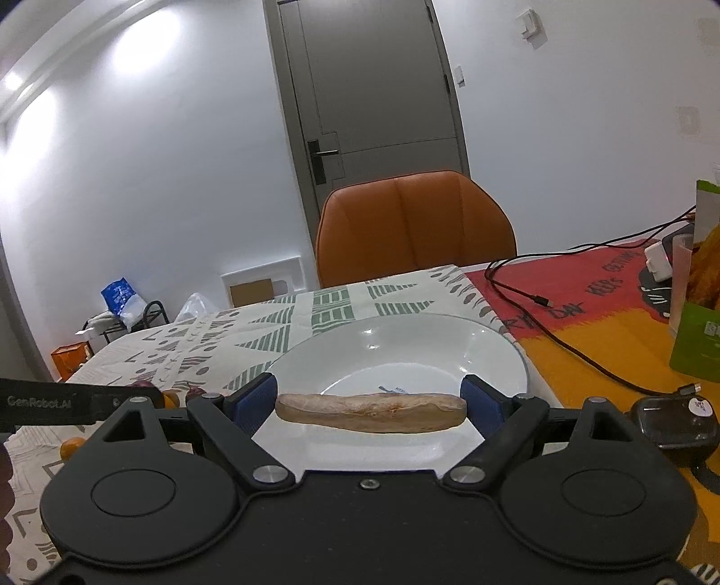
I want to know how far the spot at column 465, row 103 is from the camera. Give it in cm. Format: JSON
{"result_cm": 144.0}
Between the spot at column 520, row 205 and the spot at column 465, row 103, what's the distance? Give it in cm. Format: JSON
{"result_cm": 65.3}
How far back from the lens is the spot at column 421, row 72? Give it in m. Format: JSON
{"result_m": 1.466}
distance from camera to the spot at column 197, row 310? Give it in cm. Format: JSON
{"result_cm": 159.1}
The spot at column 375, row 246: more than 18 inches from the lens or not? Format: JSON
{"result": true}
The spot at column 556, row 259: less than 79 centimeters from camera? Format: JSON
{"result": true}
